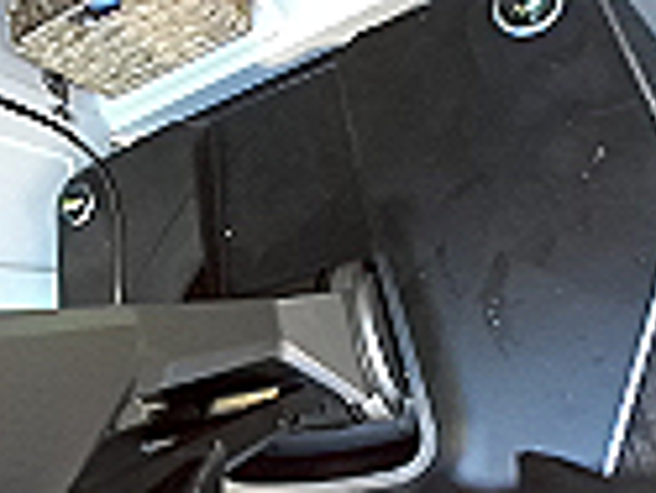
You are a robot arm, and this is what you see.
the woven basket at pixel <128, 34> depth value: 26 inches.
camera depth of the spot at <175, 86>: 31 inches.
depth at the spot at <490, 249>: 15 inches.
